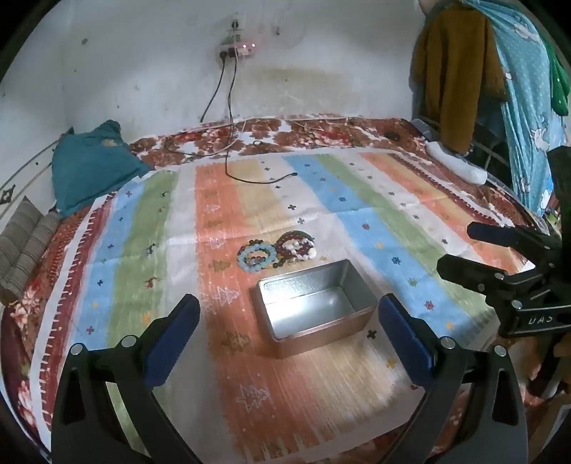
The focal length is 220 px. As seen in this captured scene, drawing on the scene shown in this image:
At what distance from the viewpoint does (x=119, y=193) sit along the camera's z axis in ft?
1.738

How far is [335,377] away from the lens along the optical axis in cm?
23.5

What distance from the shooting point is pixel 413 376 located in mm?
63

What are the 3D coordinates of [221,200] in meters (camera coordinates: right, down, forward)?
(-0.172, -0.089, 0.537)

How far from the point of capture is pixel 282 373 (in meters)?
0.241

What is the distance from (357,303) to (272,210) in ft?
0.974

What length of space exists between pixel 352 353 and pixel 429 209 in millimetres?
524

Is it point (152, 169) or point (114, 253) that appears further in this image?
point (152, 169)

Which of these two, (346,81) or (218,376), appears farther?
(346,81)

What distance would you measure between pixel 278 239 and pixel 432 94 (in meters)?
1.287

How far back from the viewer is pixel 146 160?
0.715m

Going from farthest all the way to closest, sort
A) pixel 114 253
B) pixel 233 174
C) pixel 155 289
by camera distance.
pixel 233 174 → pixel 114 253 → pixel 155 289

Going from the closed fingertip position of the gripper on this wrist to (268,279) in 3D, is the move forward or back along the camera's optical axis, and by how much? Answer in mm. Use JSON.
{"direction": "forward", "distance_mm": 156}

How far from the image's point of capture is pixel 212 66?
747mm

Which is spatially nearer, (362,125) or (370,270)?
(370,270)

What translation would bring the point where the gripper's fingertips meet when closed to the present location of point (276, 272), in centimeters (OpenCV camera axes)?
(-2.2, 2.9, 24.8)

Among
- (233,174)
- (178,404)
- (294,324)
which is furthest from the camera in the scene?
(233,174)

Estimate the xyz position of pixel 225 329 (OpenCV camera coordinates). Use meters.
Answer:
(-0.090, 0.133, 0.279)

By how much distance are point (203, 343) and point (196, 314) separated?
0.648 feet

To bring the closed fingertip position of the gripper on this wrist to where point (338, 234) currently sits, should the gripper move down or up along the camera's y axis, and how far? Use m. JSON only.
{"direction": "up", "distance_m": 0.037}

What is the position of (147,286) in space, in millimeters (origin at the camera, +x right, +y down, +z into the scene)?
(-253, 90, 327)

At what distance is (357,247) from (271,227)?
0.607ft

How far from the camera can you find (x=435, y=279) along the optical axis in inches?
14.30

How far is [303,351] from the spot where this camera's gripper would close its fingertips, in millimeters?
179

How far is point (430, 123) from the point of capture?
1.062 meters

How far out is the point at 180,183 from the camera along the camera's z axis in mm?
595

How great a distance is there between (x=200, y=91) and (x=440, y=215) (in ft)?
3.626
